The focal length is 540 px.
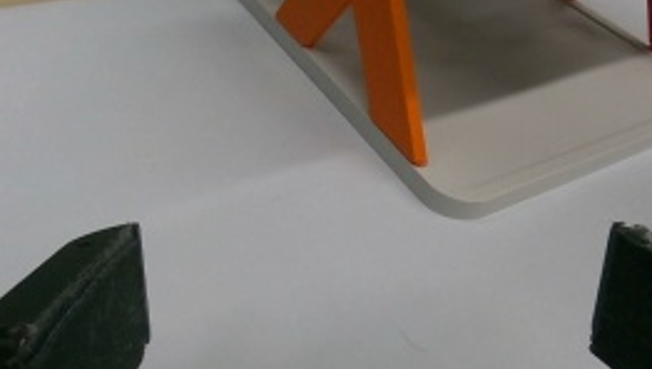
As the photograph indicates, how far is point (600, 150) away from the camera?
0.282m

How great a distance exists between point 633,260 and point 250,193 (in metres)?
0.176

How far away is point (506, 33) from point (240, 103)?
192mm

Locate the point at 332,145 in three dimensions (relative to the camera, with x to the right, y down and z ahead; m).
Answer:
(0.003, -0.019, 0.272)

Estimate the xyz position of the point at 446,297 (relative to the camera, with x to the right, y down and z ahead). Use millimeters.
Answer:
(48, 45, 214)

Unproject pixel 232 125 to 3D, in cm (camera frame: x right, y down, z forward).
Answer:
(-4.7, -2.9, 27.2)

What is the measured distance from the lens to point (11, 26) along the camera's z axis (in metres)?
0.312

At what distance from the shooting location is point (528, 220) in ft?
0.830

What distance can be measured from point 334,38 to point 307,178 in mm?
112

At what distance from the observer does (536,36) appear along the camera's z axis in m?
0.369

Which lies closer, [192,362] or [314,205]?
[192,362]

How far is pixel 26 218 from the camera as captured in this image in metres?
0.214

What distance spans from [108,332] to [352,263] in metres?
0.150

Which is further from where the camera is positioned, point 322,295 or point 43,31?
point 43,31

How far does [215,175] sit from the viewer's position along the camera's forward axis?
0.806 ft

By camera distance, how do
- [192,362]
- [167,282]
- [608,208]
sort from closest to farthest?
1. [192,362]
2. [167,282]
3. [608,208]

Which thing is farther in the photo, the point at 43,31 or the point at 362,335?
the point at 43,31

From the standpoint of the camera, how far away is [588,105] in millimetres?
316

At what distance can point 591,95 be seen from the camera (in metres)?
0.323

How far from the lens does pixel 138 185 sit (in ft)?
0.770

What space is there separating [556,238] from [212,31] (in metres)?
0.229

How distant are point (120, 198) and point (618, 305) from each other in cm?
19.5

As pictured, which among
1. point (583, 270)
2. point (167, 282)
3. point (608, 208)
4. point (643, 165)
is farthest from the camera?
point (643, 165)
